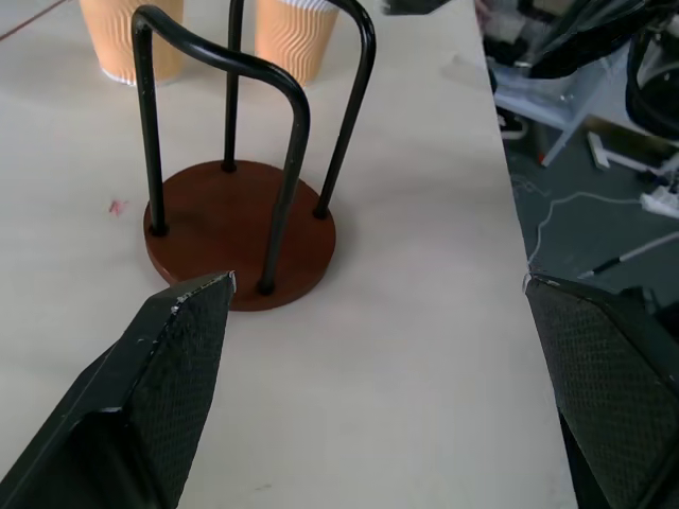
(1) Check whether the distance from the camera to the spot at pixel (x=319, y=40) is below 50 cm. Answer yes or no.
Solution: yes
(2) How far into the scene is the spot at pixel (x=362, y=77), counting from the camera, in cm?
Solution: 17.7 cm
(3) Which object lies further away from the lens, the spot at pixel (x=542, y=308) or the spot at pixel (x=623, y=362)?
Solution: the spot at pixel (x=542, y=308)
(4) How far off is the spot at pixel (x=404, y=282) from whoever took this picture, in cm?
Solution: 24.6 cm
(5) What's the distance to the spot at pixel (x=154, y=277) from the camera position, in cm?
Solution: 20.7 cm
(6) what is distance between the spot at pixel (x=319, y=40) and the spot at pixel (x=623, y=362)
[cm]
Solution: 31.2 cm
